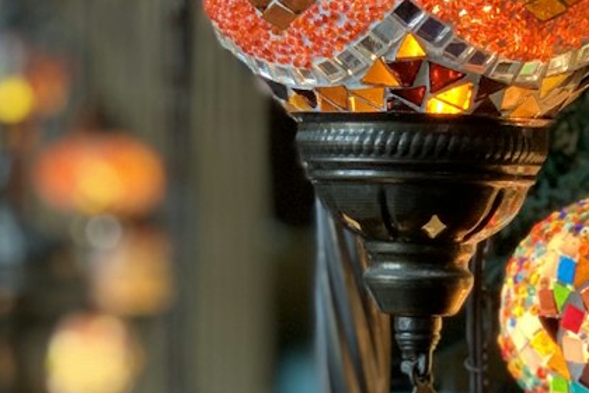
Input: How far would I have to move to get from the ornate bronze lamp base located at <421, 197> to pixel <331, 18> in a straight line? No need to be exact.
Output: 60 mm
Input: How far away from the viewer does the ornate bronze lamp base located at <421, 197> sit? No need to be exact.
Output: 972 mm
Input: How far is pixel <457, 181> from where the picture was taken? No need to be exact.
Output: 973 mm
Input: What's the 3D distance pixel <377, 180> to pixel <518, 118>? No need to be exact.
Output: 46 mm
